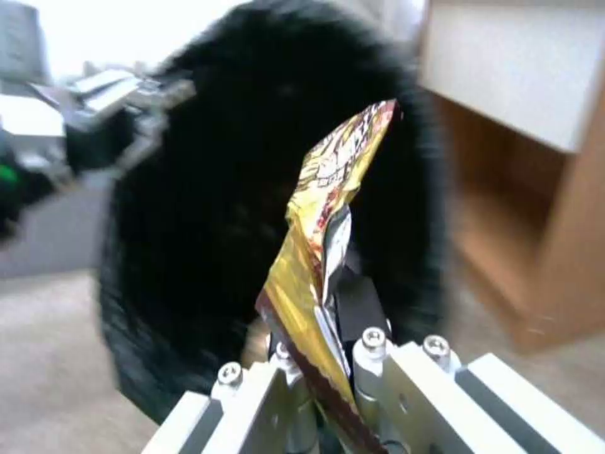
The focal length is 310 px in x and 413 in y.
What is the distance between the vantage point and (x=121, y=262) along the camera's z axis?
235 mm

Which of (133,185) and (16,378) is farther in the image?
(16,378)

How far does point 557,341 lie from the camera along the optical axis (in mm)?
499

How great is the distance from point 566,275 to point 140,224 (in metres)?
0.558

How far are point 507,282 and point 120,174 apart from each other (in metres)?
0.626

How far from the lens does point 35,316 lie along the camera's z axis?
2.263 feet

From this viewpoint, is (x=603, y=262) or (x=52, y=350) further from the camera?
(x=52, y=350)

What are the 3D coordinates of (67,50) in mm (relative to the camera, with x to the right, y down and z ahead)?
(-419, -230, 544)

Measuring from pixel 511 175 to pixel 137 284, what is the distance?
88.8cm

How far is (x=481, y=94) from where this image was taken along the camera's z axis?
56.1 centimetres

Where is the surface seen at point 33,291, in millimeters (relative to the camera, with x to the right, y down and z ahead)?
(-665, 126, 755)

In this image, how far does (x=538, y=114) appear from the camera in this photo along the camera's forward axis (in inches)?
17.95

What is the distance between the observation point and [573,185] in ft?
1.344

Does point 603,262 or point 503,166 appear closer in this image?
point 603,262

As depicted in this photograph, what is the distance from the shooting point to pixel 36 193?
20.3cm

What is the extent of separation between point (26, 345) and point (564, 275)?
0.980 metres

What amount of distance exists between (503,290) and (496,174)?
334 millimetres

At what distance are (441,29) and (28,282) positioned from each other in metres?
1.084

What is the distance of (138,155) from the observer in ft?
0.774

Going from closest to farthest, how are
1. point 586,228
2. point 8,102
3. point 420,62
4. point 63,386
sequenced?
1. point 8,102
2. point 586,228
3. point 63,386
4. point 420,62

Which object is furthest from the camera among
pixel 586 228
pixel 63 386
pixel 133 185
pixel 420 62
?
pixel 420 62

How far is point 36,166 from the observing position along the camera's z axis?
197 millimetres

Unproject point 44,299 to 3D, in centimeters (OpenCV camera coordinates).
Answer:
(-61.6, 13.6, 73.0)
